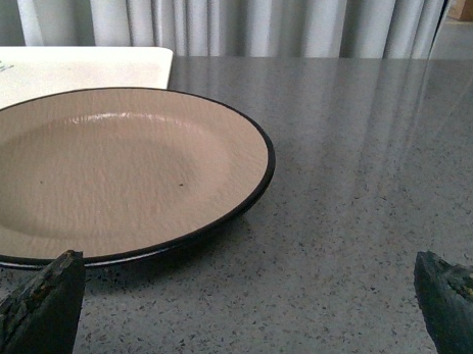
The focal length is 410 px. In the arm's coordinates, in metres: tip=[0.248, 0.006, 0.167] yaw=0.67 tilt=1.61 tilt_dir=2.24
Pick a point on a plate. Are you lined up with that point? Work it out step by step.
Plate: pixel (120, 174)
Where the gripper would land if lowered straight down: below the image
Gap right in the image ≈ -0.073 m
Gap up in the image ≈ 0.178 m
Image right, in the arm's axes = (cos(yaw), sin(yaw)) = (cos(0.67), sin(0.67)) = (0.784, 0.621)
Image up, in the arm's axes = (-sin(yaw), cos(yaw)) = (-0.621, 0.784)
Move = gap right × image right + gap up × image up = -0.073 × (0.784, 0.621) + 0.178 × (-0.621, 0.784) = (-0.168, 0.094) m
New position = tip + move = (0.248, 0.006) + (-0.168, 0.094) = (0.080, 0.100) m
Length of the move = √((-0.168)² + 0.094²) = 0.193 m
Lined up (within 0.02 m)? 0.193 ≥ 0.02, so no
